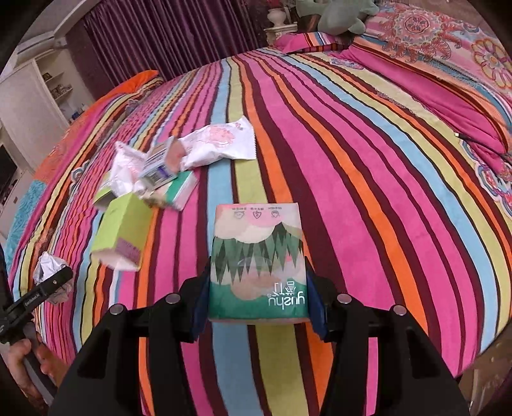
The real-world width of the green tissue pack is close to 5.1 centimetres.
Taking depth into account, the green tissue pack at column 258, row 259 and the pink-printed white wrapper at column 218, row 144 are 19.9 centimetres apart.
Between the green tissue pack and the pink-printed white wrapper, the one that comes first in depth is the green tissue pack.
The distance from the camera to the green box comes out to 18.7 centimetres.
